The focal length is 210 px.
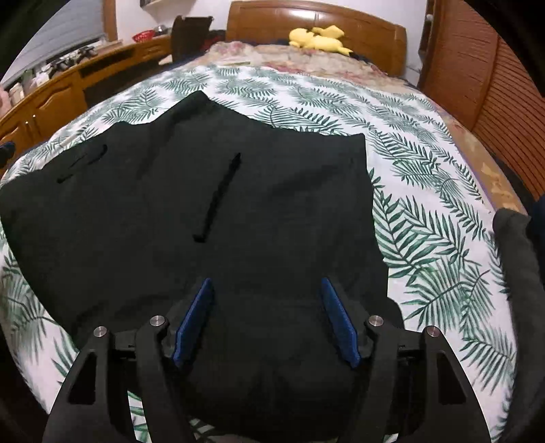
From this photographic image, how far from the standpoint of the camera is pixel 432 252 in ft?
0.544

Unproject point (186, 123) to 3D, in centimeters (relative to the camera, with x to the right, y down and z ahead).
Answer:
(-10.4, -13.4, 23.5)

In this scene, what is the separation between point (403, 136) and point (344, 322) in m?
0.422

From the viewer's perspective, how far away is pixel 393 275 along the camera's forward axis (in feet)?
0.493

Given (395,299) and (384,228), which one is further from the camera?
(384,228)

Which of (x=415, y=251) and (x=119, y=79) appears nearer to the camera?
(x=415, y=251)

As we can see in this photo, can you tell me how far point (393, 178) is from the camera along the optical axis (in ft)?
0.795

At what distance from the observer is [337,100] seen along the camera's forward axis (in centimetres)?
43.5

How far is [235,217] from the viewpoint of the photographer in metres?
0.150

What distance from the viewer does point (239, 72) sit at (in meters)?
0.592

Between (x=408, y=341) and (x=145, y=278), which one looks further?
(x=145, y=278)

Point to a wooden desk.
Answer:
[57,99]

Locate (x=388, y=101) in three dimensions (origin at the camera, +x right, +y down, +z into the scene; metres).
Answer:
(0.391, -0.402, 0.500)

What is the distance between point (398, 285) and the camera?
14.3 centimetres

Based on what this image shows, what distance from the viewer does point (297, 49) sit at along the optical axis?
3.390 ft

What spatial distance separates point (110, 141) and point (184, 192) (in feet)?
0.689

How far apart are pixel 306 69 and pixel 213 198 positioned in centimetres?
97.2

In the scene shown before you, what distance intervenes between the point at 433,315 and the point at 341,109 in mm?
428
